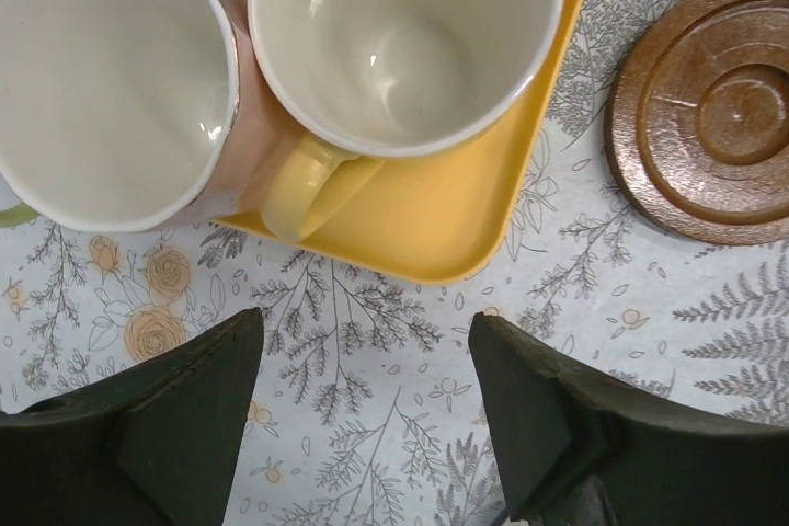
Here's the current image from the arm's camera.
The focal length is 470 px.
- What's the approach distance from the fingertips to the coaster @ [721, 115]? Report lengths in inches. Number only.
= 3.7
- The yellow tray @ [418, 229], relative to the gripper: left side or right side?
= right
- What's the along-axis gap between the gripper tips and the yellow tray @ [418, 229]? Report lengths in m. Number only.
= 0.080
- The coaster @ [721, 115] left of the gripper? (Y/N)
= N.
